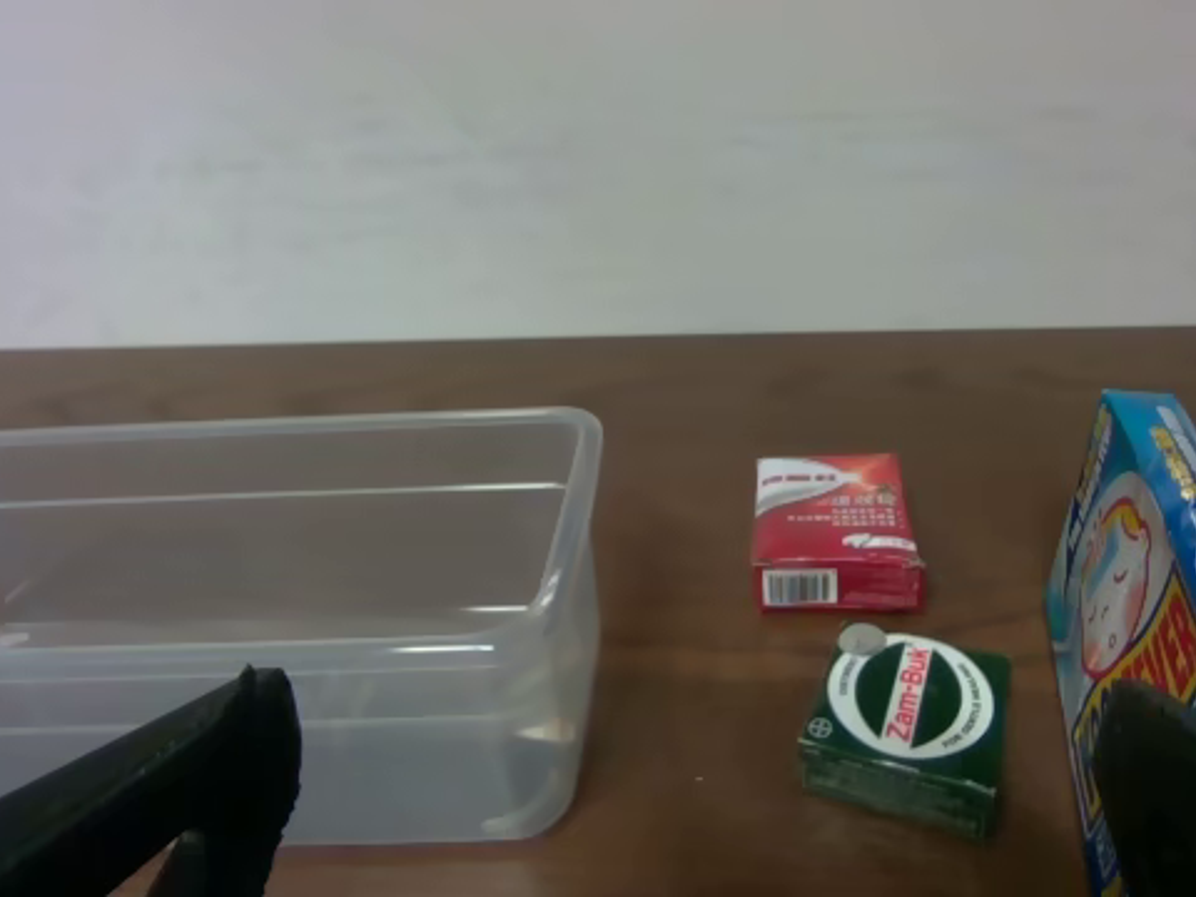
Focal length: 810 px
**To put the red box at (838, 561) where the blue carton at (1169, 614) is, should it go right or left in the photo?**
right

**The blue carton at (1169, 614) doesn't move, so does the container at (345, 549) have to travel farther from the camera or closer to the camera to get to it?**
closer

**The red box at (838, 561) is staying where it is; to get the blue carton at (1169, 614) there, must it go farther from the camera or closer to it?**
farther

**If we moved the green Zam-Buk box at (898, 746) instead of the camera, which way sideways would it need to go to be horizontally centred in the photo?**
left

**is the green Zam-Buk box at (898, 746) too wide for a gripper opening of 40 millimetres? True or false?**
true

